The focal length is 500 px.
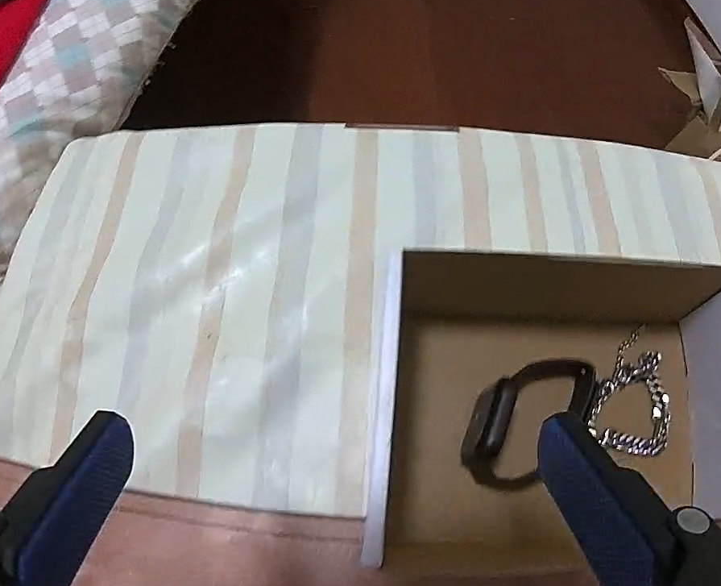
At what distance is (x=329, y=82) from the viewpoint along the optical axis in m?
0.918

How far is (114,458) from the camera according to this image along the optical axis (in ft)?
0.312

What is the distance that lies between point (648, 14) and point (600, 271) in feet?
4.322

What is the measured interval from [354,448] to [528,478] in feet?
0.283

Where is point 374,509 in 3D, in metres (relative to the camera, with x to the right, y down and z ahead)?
(0.005, 0.073, 0.155)

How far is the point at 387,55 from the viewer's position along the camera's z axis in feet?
3.109

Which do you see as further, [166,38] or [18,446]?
[166,38]

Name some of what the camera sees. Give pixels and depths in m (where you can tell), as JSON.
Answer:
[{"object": "open cardboard box", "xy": [383, 409], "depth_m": 0.167}, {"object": "silver chain", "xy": [640, 409]}, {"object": "black watch", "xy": [515, 425]}]

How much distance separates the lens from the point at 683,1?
3.133 ft

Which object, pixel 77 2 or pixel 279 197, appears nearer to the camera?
pixel 279 197

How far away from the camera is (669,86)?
3.015 feet

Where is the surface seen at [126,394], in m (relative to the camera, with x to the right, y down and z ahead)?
(-0.124, 0.055, 0.239)

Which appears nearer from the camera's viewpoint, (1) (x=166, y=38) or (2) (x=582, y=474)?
(2) (x=582, y=474)

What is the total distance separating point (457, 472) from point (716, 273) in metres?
0.155

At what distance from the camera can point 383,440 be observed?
0.534 ft

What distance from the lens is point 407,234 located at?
0.271 m

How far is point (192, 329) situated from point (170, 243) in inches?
2.24

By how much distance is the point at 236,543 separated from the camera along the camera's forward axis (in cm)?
21.0
